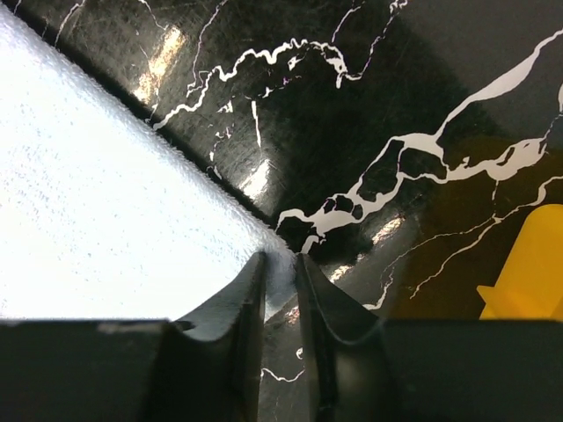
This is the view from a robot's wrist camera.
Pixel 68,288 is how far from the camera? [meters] Roughly 0.159 meters.
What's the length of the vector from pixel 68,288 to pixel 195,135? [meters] They're about 0.096 meters apart.
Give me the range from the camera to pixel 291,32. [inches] Roughly 4.7 inches.
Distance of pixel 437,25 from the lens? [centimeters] Somewhere near 11.3 centimeters.
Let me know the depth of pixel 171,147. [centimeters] The camera is 13.8 centimeters from pixel 171,147.
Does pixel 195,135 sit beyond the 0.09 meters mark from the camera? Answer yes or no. Yes.
